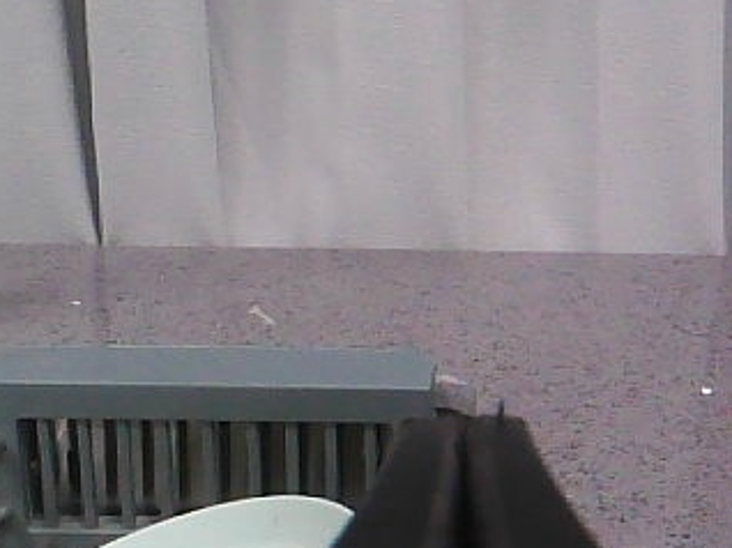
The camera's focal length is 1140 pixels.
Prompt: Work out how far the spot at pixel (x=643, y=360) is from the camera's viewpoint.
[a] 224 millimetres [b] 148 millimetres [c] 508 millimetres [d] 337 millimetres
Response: c

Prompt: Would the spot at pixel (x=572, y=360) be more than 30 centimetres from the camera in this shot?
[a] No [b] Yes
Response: b

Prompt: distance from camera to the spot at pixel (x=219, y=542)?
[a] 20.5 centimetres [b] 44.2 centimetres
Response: b

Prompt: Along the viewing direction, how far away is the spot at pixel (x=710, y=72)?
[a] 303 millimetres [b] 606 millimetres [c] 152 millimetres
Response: b

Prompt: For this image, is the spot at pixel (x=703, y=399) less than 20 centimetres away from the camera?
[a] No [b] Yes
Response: a

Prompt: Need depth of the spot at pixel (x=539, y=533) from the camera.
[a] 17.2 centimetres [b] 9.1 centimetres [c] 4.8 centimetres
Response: b

